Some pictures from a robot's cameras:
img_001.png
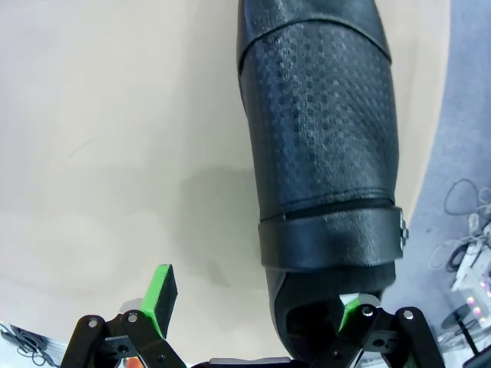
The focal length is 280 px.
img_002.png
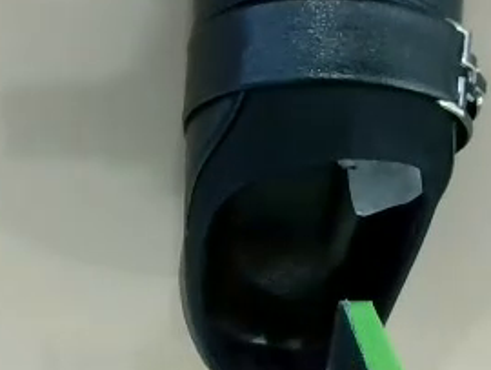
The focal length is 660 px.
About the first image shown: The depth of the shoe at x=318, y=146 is 10.9 centimeters.
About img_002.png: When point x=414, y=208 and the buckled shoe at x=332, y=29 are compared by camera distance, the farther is point x=414, y=208.
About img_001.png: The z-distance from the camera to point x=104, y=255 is 22.6 centimeters.
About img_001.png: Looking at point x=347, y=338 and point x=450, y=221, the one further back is point x=450, y=221.
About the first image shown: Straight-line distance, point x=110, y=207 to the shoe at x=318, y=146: 16.5 centimeters.
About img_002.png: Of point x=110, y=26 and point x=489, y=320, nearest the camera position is point x=110, y=26.
